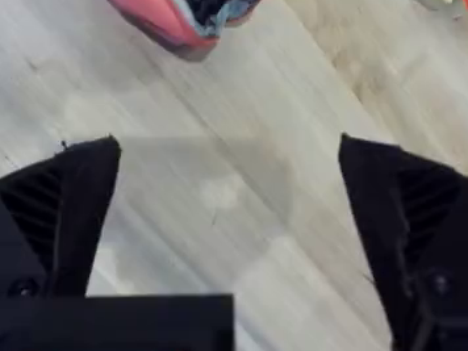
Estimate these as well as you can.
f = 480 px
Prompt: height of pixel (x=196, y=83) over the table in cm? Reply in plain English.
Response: Relative to the table, the height of pixel (x=196, y=83) is 0 cm.

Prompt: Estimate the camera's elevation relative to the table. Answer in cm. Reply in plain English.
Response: The camera is 42 cm above the table.

